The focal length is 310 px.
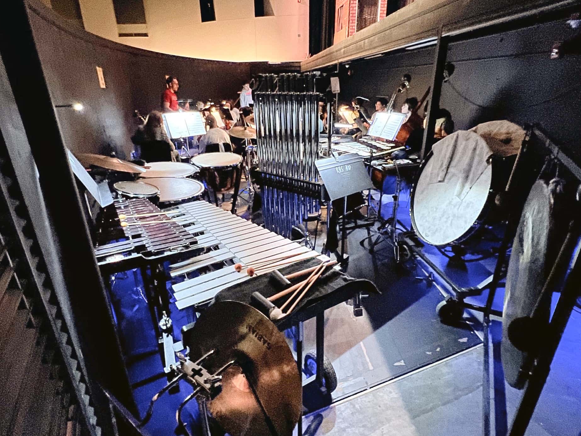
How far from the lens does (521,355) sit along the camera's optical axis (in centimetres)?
169

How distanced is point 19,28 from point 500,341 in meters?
4.11

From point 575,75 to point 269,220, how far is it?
4.04 meters

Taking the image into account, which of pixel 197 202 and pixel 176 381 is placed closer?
pixel 176 381

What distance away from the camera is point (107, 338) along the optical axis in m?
1.75

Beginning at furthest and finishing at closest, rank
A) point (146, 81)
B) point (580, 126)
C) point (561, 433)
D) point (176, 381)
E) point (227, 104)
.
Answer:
1. point (227, 104)
2. point (146, 81)
3. point (580, 126)
4. point (561, 433)
5. point (176, 381)

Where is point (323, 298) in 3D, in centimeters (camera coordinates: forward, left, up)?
(174, -18, -45)

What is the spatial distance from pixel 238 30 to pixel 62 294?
46.0 ft

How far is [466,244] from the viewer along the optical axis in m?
4.27

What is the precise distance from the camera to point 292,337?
3127 mm

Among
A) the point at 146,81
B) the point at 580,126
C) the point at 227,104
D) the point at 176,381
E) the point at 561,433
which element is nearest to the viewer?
the point at 176,381

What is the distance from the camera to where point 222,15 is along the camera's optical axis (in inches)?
506

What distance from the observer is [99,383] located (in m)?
1.79

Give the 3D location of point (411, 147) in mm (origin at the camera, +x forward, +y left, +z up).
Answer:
(5012, -1937, 1132)

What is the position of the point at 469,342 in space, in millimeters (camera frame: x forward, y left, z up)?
(3053, -1759, -1224)

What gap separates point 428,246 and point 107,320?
442 cm

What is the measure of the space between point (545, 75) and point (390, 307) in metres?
3.63

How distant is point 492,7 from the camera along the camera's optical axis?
7.92 feet

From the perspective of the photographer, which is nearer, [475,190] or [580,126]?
[475,190]

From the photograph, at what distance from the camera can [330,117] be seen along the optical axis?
3.27 meters

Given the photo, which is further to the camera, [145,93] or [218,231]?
[145,93]

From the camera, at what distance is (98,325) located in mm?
1706

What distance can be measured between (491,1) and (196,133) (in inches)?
218
